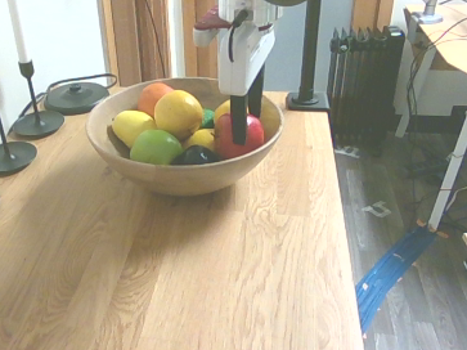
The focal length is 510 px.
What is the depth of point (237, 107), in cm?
70.1
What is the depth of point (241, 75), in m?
0.631
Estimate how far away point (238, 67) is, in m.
0.628
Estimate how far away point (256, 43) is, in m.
0.684
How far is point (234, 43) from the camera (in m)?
0.620
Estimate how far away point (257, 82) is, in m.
0.779
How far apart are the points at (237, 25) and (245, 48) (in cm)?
2.9
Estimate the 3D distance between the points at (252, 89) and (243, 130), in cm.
9.4
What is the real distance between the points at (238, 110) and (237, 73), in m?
0.083
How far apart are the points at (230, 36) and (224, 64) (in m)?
0.039
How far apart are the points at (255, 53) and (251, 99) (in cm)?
13.5
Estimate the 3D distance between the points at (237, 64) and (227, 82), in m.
0.027
